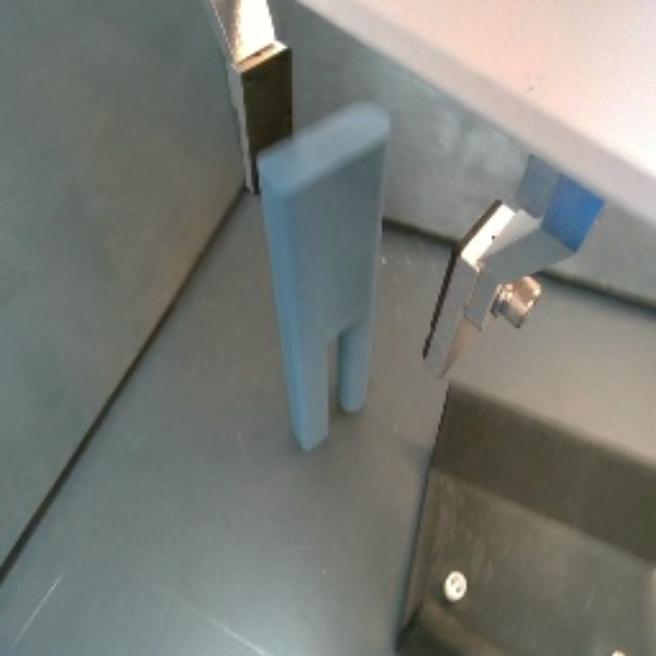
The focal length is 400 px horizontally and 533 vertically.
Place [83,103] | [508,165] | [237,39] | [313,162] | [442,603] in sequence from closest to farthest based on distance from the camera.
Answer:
[237,39] → [313,162] → [442,603] → [83,103] → [508,165]

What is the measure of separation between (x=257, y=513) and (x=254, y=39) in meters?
0.190

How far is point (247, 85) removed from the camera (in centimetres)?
11.1

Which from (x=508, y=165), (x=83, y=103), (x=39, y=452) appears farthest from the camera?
(x=508, y=165)

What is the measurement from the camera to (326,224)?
15.4 cm

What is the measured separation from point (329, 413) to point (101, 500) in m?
0.146

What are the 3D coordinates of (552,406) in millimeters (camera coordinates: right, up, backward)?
(152, -37, -262)

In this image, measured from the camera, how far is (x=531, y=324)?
0.293 metres

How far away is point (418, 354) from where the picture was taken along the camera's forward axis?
0.285 m

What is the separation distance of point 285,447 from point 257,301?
3.81 inches

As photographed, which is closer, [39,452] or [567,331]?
[39,452]

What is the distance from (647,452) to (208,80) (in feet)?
1.283

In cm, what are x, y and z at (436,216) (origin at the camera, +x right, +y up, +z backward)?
(9.5, 7.0, -32.6)

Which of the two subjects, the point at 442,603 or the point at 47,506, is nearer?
the point at 442,603

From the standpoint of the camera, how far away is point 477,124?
1.020ft

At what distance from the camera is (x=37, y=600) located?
0.218 metres

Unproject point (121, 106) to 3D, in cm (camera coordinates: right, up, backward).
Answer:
(-14.9, 12.6, -29.8)

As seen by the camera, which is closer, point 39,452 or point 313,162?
point 313,162

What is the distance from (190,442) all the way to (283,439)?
6.0 centimetres

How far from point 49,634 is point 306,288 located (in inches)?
7.74

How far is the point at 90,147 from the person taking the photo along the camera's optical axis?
0.916 ft

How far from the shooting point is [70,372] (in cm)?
25.4

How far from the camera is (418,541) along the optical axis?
0.221 meters
